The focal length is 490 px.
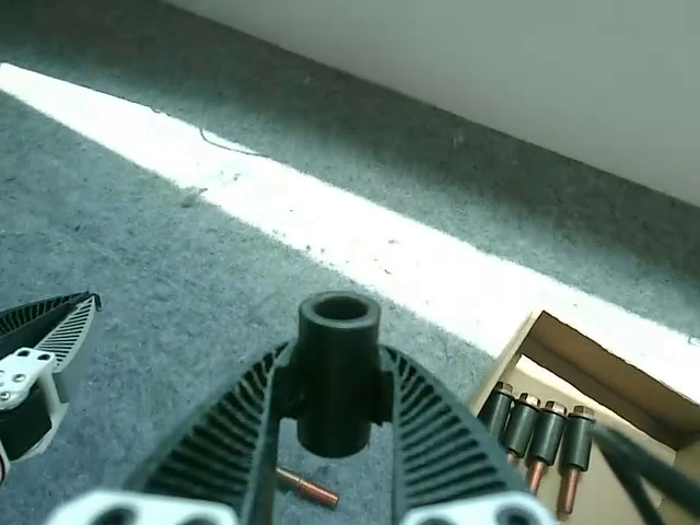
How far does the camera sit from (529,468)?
0.352 m

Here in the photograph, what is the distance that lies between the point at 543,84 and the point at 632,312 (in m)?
0.217

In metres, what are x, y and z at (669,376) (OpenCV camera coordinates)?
(0.246, 0.091, 0.396)

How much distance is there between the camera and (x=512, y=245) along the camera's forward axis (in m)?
0.447

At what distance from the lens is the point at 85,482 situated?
335 mm

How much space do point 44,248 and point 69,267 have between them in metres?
0.031

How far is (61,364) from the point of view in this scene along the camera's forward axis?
9.43 inches

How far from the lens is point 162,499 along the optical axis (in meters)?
0.071

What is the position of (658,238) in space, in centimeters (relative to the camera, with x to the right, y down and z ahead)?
(27.5, -2.3, 46.0)

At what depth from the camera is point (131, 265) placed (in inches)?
16.36

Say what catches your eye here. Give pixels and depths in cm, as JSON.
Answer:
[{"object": "upright black sleeve", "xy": [339, 376], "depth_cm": 10.5}, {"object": "bolt", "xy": [306, 486], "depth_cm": 33.7}, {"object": "cardboard box", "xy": [545, 331], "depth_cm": 38.2}]

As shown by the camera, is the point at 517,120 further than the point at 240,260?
Yes

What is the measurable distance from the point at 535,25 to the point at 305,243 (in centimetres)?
26.6

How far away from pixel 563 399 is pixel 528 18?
0.310m

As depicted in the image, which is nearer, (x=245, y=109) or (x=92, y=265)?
(x=92, y=265)

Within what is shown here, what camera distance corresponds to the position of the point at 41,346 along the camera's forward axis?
250 millimetres

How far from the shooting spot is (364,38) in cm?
50.0

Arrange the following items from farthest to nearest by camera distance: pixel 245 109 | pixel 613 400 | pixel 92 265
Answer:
pixel 245 109 → pixel 92 265 → pixel 613 400
